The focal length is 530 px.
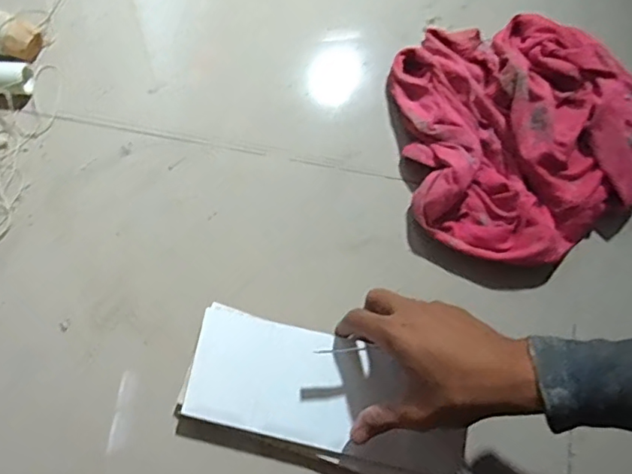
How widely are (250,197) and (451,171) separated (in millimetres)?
193

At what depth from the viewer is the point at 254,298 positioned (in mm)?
537

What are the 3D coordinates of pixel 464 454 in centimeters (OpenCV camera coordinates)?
(12.9, 19.9, 51.7)

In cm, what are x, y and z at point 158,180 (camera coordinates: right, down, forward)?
(-16.7, -5.9, 53.4)

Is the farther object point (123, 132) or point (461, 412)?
point (123, 132)

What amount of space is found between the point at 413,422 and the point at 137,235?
30.5cm

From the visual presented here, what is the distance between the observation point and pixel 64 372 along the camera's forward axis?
1.584 ft

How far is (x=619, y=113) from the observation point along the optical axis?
0.56 metres

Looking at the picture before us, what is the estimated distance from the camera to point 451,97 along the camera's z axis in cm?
55.6

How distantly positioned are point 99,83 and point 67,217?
158 mm

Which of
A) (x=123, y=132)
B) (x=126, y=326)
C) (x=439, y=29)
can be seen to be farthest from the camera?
(x=439, y=29)

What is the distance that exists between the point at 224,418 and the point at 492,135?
1.271 feet

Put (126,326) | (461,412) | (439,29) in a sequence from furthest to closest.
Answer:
(439,29) > (126,326) > (461,412)

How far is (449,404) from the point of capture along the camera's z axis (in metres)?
0.41

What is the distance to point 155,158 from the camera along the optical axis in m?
0.54

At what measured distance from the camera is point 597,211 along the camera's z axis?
564 millimetres

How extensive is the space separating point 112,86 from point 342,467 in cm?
45.2

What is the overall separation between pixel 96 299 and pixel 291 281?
19.6 centimetres

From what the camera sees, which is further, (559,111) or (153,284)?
(559,111)

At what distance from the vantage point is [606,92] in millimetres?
559

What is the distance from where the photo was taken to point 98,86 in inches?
21.81

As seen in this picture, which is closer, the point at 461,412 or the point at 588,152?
the point at 461,412

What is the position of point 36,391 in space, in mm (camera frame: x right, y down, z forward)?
(-273, 150, 477)
